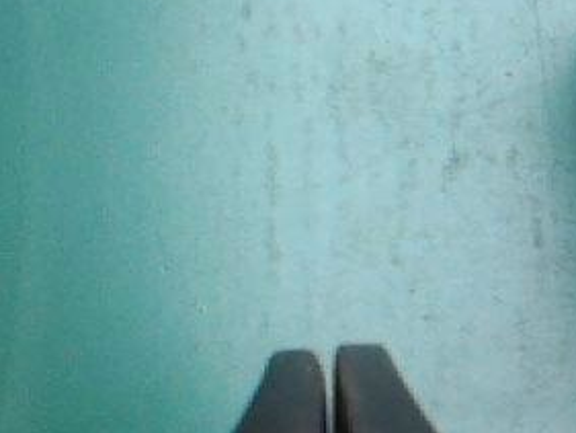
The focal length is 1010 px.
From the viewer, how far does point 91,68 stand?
289mm

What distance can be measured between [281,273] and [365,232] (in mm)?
27

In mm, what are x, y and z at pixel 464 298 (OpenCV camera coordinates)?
(51, 24, 292)

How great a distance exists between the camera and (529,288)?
11.61 inches

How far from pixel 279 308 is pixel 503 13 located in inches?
4.47

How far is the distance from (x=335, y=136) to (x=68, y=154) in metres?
0.076

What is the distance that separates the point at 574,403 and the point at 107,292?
5.36 inches

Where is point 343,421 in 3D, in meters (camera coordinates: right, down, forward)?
(0.005, 0.020, 0.100)

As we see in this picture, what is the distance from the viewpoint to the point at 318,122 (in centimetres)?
29.5

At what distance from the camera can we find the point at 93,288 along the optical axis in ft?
0.919

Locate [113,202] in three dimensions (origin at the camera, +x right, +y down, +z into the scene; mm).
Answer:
(-48, -4, 284)

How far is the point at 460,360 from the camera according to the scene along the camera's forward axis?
0.950 ft

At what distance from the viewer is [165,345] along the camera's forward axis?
0.280 m

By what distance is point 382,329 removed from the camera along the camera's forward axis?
11.34 inches

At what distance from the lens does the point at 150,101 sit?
0.289m

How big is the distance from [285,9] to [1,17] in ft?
0.267

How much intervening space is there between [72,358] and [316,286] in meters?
0.069

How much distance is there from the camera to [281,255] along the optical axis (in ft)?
0.944
